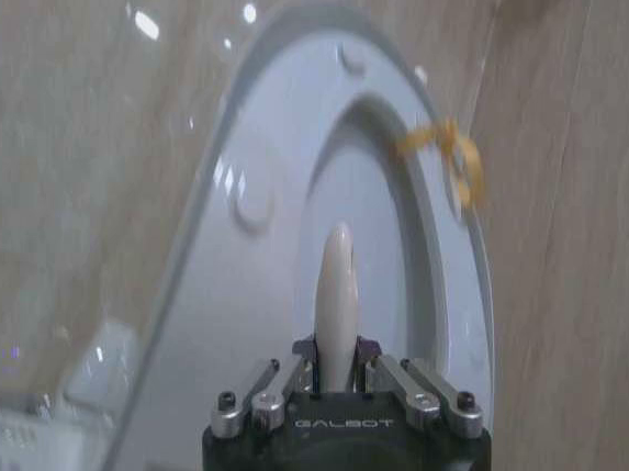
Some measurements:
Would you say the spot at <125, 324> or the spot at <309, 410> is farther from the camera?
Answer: The spot at <125, 324>.
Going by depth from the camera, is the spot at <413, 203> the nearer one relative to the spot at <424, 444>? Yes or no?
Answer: No.
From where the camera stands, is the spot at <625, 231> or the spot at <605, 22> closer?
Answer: The spot at <625, 231>.
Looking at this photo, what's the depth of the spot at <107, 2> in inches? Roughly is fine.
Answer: Approx. 22 inches.
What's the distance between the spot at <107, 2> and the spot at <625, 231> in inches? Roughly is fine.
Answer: Approx. 36 inches.
